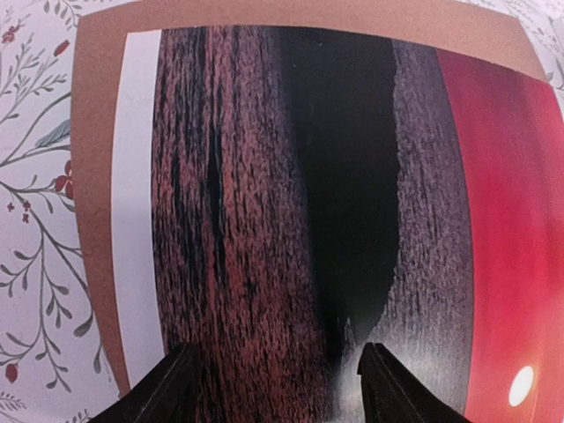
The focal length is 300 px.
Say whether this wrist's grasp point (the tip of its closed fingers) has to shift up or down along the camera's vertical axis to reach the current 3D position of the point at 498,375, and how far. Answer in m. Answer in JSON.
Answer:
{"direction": "down", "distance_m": 0.039}

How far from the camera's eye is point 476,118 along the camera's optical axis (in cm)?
12.9

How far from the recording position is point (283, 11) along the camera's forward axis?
12.0 centimetres

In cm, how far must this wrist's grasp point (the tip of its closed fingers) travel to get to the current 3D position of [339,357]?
2.6

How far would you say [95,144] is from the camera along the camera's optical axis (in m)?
0.101

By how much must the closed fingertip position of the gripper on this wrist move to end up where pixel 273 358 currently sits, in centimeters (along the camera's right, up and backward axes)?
(-0.2, -0.3, -0.7)

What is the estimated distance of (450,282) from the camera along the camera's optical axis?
4.53 inches

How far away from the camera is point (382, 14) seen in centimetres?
13.0

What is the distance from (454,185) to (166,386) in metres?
0.135

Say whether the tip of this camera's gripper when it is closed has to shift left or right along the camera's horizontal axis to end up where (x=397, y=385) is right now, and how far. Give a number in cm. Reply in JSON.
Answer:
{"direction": "right", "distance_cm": 3.1}

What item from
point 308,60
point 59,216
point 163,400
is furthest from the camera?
point 308,60

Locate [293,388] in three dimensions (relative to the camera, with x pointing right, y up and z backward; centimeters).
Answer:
(0.5, -6.8, -10.0)

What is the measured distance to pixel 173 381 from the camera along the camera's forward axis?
0.070m

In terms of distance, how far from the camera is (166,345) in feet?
0.314

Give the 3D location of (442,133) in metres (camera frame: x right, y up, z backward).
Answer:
(0.076, 0.035, -0.124)

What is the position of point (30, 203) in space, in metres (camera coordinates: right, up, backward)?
(-0.102, 0.002, -0.094)

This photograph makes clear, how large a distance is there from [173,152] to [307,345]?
8.6 cm

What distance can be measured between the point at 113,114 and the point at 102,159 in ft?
0.062

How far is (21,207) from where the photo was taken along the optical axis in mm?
93

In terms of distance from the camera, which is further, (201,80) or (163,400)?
(201,80)

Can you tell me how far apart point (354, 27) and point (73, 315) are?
17.6cm

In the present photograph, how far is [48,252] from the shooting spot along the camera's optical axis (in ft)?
0.305

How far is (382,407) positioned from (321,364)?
0.032 m

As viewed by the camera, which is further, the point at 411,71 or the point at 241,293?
the point at 411,71

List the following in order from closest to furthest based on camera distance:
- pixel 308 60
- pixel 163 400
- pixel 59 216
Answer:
pixel 163 400 → pixel 59 216 → pixel 308 60

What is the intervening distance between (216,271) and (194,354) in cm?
3.0
